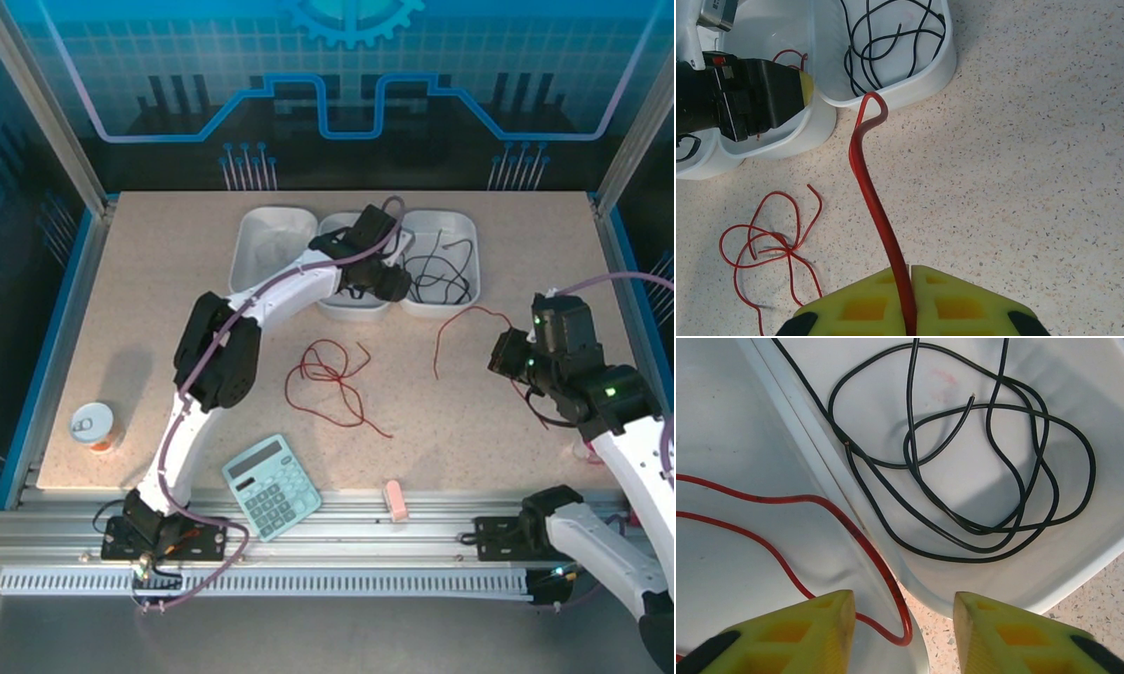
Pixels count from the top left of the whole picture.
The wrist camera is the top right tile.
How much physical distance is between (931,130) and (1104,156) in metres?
0.17

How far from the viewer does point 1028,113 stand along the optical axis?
292 mm

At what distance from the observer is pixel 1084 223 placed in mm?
252

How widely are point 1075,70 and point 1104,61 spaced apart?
24 millimetres

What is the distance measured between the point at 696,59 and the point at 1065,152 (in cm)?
32.6

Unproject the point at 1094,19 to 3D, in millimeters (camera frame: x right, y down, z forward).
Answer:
(191, -145, 283)

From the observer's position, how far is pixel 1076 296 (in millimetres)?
243

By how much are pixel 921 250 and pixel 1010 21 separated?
268 mm

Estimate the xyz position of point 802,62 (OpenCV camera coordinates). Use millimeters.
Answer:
(-146, -157, 443)

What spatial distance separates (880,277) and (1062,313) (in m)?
0.24

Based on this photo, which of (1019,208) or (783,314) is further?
(783,314)

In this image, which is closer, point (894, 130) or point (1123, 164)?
point (1123, 164)

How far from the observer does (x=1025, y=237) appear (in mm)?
270

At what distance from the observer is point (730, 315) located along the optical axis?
40.8 cm

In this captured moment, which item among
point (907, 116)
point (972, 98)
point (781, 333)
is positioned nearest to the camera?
point (781, 333)

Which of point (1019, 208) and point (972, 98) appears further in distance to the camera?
point (972, 98)

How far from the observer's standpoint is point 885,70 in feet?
1.23

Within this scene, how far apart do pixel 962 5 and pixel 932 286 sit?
0.36 meters

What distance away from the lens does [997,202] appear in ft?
0.94

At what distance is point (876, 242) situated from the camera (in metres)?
0.34

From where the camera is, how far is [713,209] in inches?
18.52

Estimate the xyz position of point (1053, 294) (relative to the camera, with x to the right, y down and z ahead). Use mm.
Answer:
(135, 111, 251)

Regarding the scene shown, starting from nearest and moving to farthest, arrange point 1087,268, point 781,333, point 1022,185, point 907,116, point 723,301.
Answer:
point 781,333 → point 1087,268 → point 1022,185 → point 907,116 → point 723,301
